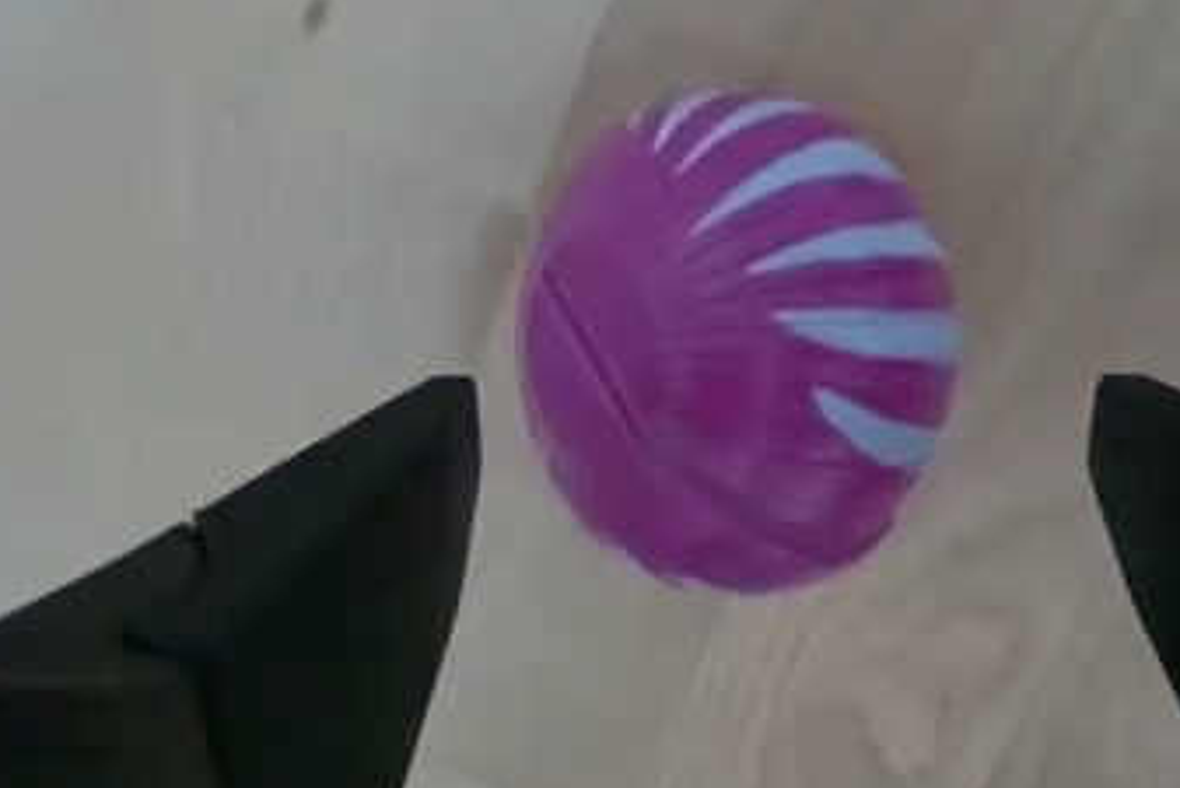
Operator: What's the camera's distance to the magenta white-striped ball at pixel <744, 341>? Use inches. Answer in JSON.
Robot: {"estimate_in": 4.4}
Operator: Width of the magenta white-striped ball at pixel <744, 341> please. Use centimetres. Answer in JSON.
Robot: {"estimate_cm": 4.7}
